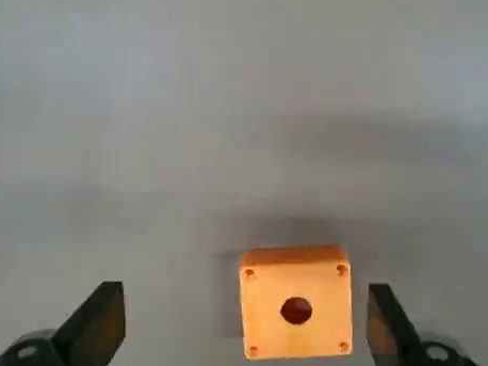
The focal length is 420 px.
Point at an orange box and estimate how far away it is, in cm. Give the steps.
Position in the image: (295, 288)
Endpoints: (240, 304), (351, 300)
Apparent size = sqrt((351 - 240)^2 + (304 - 300)^2) = 111 px
True size: about 7.7 cm
Distance from the camera = focal length * true size / apparent size = 420 * 7.7 / 111 = 29.1 cm
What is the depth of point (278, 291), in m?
0.285
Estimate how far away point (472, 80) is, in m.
0.303
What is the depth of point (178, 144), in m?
0.303
